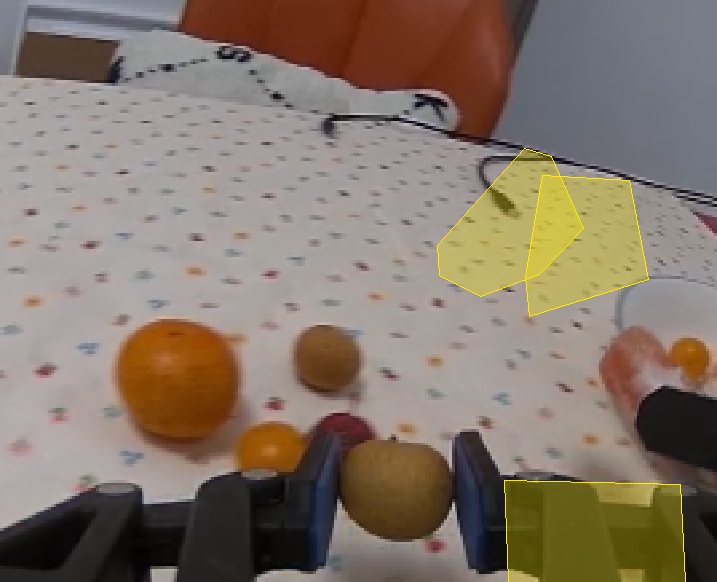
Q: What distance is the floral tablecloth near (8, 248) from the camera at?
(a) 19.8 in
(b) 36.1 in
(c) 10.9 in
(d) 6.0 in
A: c
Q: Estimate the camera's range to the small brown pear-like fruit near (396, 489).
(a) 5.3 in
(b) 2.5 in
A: a
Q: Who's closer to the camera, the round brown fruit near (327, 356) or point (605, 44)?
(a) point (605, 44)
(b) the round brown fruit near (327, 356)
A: b
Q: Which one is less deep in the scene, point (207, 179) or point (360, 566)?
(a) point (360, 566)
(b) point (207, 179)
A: a
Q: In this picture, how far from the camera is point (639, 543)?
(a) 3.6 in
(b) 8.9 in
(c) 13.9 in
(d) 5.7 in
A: a
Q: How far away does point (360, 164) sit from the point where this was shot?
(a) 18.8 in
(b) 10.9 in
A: a
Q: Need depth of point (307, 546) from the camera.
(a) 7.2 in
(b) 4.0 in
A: b
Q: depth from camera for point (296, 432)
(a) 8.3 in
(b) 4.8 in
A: a
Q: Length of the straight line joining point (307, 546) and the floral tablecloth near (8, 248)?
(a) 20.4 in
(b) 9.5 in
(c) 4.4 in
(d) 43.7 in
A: b
